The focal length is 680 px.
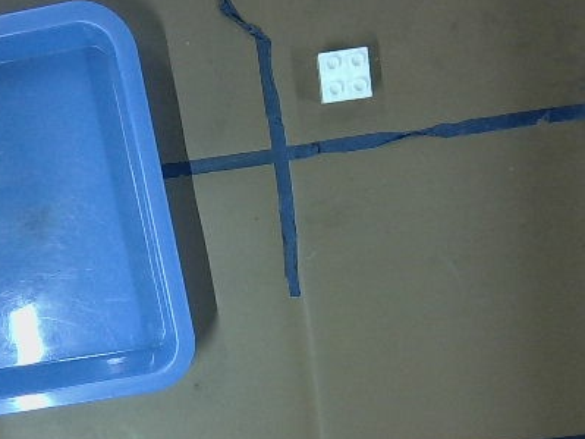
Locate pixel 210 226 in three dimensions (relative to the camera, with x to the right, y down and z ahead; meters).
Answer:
(-0.058, 0.005, 0.476)

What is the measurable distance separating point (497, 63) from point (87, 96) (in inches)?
10.80

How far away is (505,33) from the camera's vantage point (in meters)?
0.460

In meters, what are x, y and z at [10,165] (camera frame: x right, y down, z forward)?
(-0.196, -0.038, 0.465)

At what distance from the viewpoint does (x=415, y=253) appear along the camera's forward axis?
1.586 feet

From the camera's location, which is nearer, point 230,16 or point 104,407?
point 230,16

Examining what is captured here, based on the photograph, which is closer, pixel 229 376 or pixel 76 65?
pixel 76 65

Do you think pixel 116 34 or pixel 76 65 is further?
pixel 76 65

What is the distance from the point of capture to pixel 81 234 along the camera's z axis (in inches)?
18.67

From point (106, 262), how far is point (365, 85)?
0.216 meters

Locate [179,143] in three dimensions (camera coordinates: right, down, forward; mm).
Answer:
(-78, -52, 466)

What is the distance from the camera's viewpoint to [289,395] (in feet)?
1.636

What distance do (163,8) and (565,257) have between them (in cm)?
32.2

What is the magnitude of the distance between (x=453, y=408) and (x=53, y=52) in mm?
378

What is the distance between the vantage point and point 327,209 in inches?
18.76

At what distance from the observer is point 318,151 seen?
47.0cm

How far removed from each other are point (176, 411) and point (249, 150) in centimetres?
20.1

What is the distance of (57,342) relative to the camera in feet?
1.599

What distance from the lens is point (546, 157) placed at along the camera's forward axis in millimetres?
475

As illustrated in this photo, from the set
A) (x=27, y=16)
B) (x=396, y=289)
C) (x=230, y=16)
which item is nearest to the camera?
(x=27, y=16)

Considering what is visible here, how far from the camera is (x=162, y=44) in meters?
0.455

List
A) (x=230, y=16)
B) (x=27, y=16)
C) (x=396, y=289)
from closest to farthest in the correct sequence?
1. (x=27, y=16)
2. (x=230, y=16)
3. (x=396, y=289)

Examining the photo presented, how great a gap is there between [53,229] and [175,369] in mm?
131
